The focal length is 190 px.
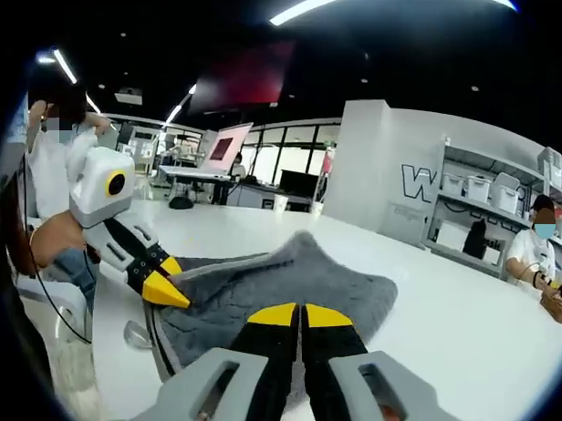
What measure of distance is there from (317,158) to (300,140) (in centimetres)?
73.4

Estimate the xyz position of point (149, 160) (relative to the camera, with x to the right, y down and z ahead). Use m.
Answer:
(-4.025, -1.535, 4.759)

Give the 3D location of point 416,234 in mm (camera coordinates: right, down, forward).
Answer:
(1407, 243, 1651)

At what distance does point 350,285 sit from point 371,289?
34 millimetres

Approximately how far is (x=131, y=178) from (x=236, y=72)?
2.676 ft

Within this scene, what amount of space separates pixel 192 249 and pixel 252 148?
217.61 inches

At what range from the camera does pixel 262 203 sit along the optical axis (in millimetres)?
2444

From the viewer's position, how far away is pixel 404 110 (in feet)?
7.38

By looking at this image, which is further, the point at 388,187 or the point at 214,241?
the point at 388,187

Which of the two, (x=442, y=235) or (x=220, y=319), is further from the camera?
(x=442, y=235)

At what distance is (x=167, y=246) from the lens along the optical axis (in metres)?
0.32

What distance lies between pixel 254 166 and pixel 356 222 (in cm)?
363.1

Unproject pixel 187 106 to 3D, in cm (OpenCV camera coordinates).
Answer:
(-255.7, -282.5, 423.8)

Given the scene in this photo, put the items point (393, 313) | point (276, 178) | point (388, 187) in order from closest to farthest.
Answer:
point (393, 313) < point (388, 187) < point (276, 178)

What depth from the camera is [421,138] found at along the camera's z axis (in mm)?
2081

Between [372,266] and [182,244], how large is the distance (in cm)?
45.9

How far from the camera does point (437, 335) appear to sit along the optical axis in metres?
0.17

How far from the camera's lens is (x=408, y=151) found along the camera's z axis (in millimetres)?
2239

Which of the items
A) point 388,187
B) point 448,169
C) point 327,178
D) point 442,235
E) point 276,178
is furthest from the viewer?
point 276,178

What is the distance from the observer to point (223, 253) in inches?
14.17

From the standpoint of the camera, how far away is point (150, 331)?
0.418 feet

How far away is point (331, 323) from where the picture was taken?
0.08 meters

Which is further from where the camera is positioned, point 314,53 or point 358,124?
point 358,124
